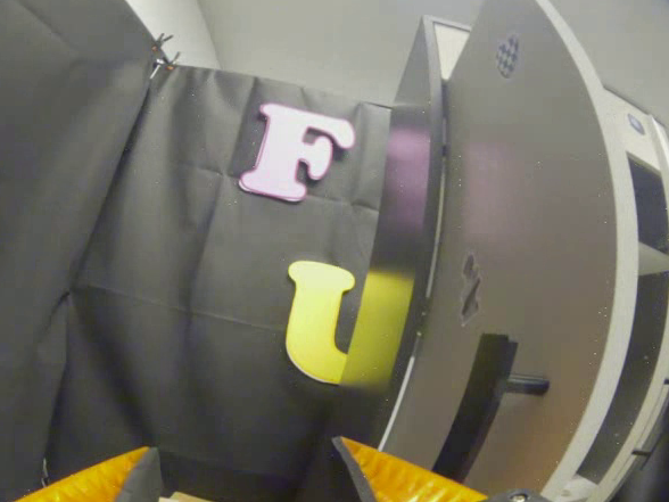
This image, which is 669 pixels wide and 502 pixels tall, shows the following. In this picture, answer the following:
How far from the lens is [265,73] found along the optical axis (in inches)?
98.88

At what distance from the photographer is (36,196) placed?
558 millimetres

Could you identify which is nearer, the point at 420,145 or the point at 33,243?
the point at 420,145

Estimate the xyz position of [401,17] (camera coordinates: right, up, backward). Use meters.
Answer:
(0.495, 1.478, -1.656)

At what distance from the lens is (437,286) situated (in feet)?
1.246

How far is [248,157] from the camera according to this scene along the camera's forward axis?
3.069 feet

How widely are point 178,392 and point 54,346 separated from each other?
32.7 centimetres

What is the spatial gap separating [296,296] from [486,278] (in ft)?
1.951

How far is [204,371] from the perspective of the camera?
0.756 meters

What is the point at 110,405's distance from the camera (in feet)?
2.238

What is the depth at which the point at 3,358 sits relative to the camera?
0.468 metres

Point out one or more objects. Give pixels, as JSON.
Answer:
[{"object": "dark bar handle", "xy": [477, 398]}]

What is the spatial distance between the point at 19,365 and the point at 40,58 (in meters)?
0.773

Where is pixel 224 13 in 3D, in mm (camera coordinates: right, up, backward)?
(-557, 1747, -1791)

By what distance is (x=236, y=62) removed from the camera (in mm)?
2371

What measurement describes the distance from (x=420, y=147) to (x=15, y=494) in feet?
3.736

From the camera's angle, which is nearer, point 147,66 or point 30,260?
point 30,260

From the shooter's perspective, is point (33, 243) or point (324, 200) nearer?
point (33, 243)
